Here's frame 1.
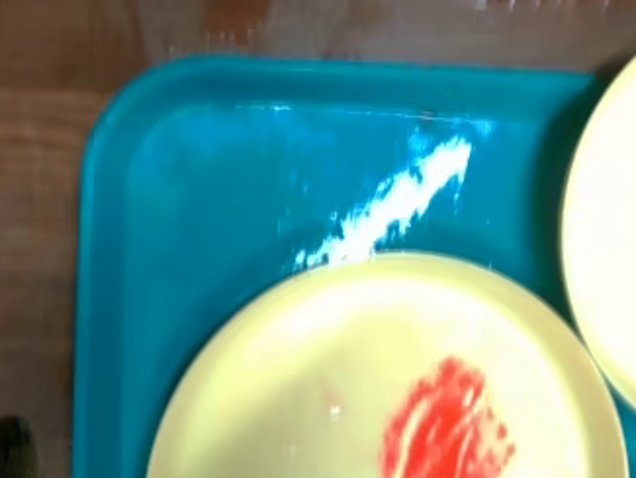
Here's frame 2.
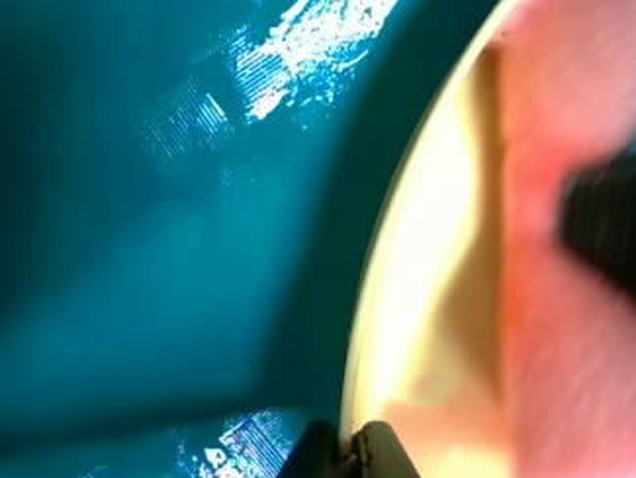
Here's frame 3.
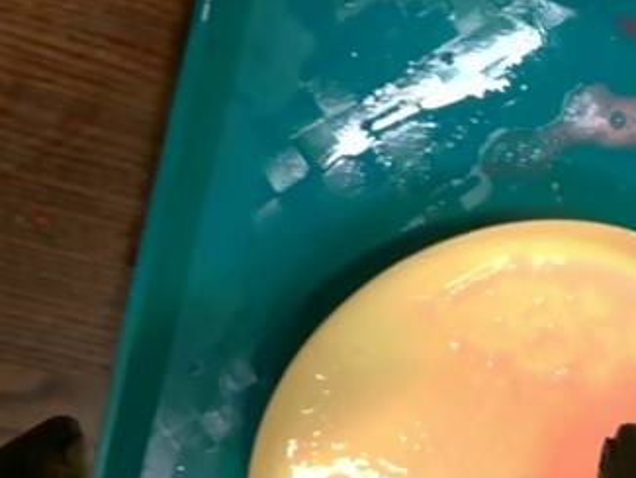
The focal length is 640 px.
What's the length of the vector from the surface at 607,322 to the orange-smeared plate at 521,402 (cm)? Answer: Around 4 cm, point to point.
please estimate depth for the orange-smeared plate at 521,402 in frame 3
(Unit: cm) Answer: The depth is 22 cm.
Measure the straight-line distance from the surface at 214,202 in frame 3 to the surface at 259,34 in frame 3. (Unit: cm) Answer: The distance is about 5 cm.
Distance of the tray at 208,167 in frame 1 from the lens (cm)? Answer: Around 25 cm.
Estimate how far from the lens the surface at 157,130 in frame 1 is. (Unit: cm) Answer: Around 25 cm.
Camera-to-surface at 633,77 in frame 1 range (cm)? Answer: Roughly 24 cm from the viewpoint.
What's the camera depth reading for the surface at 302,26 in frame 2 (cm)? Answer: 10 cm from the camera.
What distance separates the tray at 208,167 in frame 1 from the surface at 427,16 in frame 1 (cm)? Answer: Roughly 11 cm.
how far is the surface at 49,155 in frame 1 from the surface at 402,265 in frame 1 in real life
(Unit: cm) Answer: That's roughly 14 cm.
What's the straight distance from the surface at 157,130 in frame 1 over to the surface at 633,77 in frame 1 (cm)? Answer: ~19 cm
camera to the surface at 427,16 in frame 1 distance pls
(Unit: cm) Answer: Roughly 27 cm from the viewpoint.
